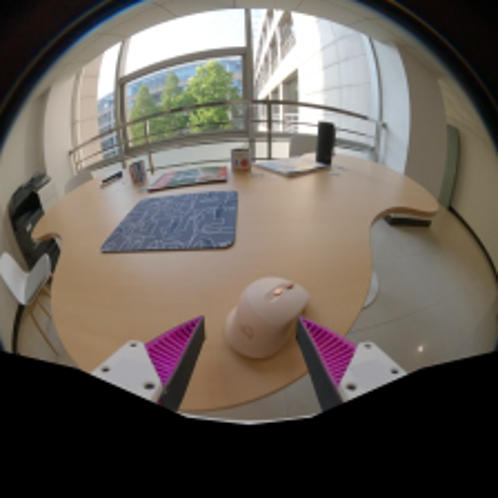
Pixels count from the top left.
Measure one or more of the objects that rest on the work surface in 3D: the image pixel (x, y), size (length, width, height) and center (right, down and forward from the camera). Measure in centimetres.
- beige computer mouse: [265, 314], [9.6, 6.3, 4.4], [2.1, 7.2, 20.0] cm

